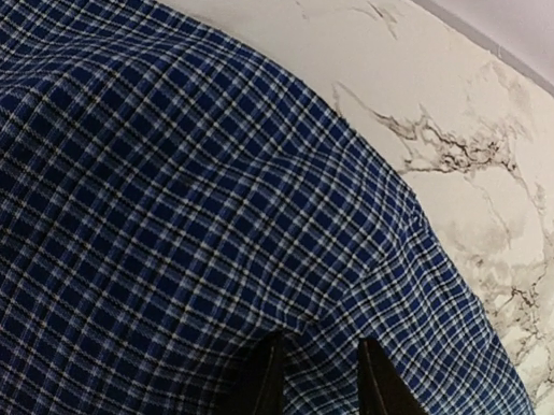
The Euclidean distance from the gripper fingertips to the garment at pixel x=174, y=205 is 57 millimetres.
